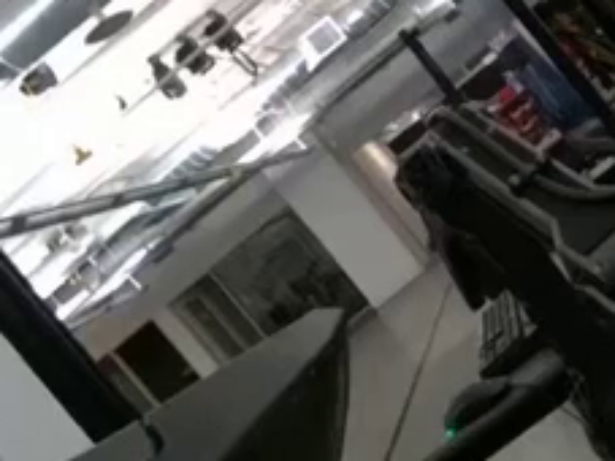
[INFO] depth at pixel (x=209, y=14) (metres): 5.2
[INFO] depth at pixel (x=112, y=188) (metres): 5.4
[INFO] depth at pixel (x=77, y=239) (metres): 5.5
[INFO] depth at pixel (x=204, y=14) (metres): 5.2
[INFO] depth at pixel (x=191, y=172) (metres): 5.4
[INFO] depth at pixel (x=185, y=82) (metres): 5.3
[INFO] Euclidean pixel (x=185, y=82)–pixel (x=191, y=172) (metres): 0.5
